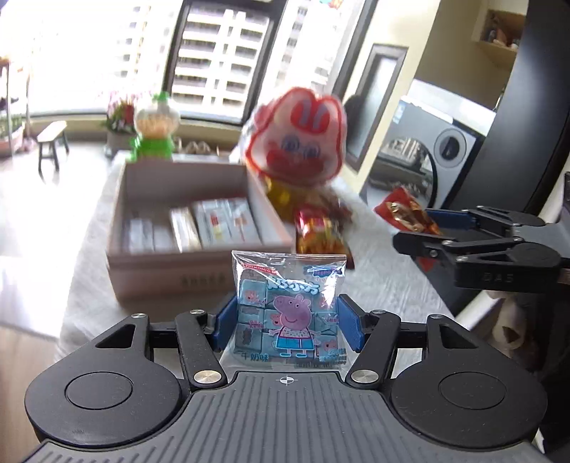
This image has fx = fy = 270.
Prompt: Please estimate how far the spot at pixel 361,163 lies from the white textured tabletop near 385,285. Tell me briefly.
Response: roughly 148.1 cm

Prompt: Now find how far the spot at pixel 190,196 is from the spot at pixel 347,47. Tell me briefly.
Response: Looks like 206.2 cm.

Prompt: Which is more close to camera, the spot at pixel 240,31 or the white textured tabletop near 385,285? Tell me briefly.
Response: Going with the white textured tabletop near 385,285.

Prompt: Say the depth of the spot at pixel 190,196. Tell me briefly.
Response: It's 41.2 cm away.

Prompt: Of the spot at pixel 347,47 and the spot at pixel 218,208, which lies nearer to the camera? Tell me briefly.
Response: Looks like the spot at pixel 218,208.

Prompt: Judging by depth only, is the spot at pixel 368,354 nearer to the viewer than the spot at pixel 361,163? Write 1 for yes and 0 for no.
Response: 1

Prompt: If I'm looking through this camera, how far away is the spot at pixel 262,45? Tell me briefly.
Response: That's 160.0 cm.

